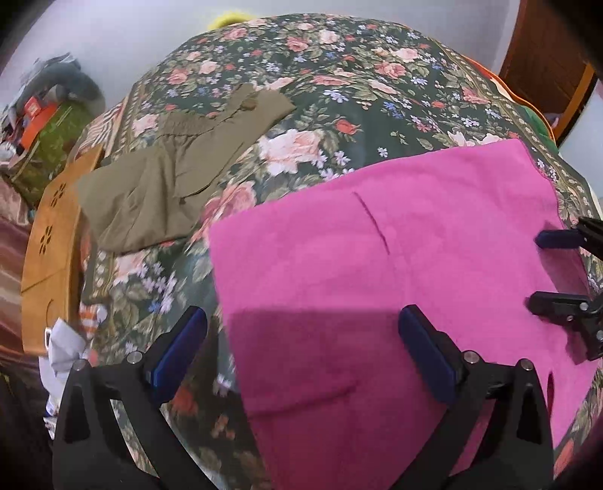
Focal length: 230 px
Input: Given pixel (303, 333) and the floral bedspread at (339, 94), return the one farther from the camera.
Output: floral bedspread at (339, 94)
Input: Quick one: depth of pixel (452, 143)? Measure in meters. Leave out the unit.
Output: 0.20
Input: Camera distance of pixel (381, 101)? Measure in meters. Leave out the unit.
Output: 0.21
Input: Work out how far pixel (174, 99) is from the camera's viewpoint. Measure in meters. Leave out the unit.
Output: 0.33
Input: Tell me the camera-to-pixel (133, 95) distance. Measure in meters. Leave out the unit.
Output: 0.35
